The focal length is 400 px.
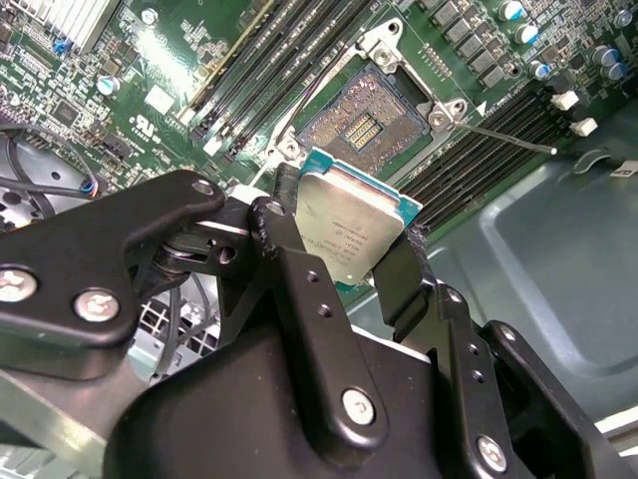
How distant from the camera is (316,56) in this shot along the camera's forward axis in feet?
0.672

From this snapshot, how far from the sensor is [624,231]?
0.176m

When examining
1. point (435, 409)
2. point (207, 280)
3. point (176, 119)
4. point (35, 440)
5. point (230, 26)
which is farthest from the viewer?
point (207, 280)

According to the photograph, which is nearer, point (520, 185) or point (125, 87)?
point (125, 87)

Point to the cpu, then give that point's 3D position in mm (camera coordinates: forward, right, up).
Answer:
(351, 228), at (145, 12, 3)

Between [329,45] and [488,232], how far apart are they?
0.466 feet

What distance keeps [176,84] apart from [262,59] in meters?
0.051

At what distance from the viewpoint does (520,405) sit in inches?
3.89

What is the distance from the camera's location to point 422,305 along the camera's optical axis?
0.120 metres

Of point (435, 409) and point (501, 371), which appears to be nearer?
point (435, 409)

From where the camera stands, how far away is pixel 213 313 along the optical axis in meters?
0.330

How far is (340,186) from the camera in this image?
0.136 metres

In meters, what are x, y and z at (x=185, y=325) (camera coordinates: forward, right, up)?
(0.314, -0.105, -0.071)

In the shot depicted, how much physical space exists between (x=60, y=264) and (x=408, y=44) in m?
0.194

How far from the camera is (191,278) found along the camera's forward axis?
30.8 cm

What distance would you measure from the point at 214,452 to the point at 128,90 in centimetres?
22.1

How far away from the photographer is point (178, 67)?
21.2cm

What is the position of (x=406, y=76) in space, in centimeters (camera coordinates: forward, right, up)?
(20.9, 4.7, 8.6)
